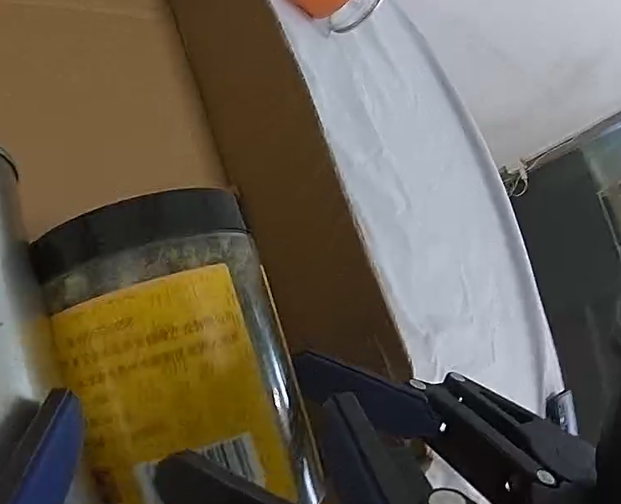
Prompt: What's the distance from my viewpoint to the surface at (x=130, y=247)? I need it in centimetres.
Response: Maybe 13.3 cm.

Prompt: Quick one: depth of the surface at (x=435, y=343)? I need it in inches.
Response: The depth is 15.4 in.

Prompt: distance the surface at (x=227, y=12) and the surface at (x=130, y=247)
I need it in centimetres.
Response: It comes to 19.0 cm.

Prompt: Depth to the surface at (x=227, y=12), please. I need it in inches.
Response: Somewhere near 10.5 in.

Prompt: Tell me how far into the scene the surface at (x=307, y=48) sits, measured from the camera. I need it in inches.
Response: The depth is 16.5 in.

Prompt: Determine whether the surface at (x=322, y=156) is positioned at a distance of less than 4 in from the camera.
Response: No

